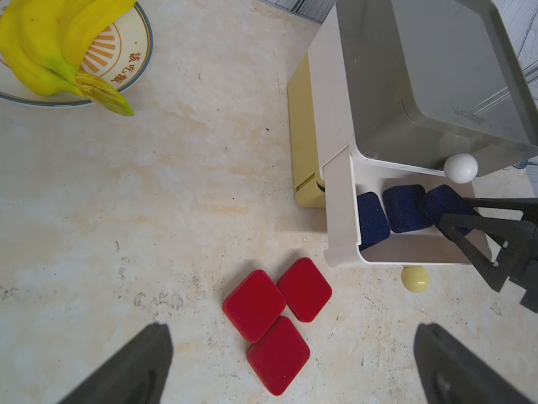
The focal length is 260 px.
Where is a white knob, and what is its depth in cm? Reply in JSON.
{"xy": [461, 165], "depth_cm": 25.2}
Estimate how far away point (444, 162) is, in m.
0.278
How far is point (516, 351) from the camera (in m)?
0.468
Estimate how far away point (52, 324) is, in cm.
23.5
